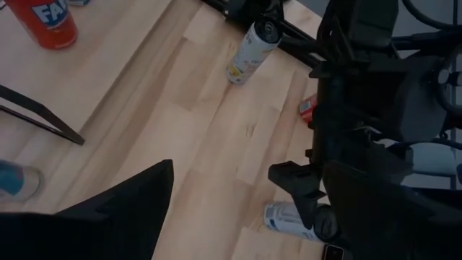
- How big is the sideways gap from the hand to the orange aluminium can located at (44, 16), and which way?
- Probably 263mm to the left.
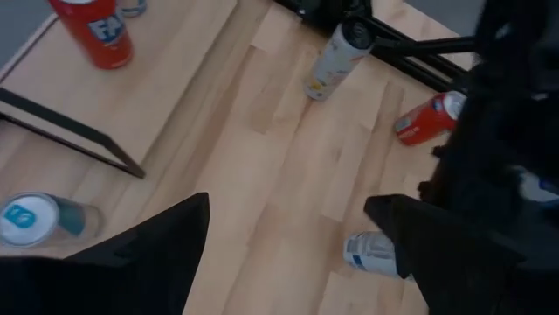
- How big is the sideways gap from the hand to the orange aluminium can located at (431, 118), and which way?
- Probably 238mm to the right.
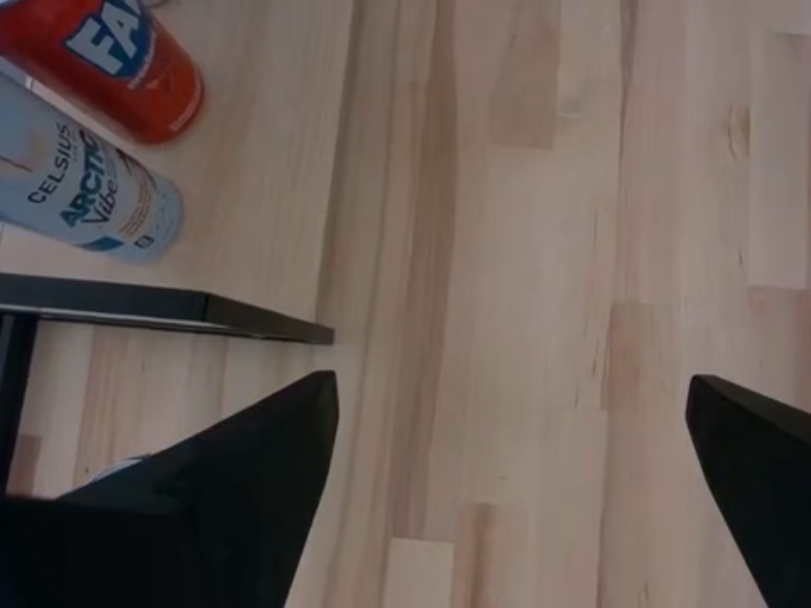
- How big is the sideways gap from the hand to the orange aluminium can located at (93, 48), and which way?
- Probably 189mm to the left.
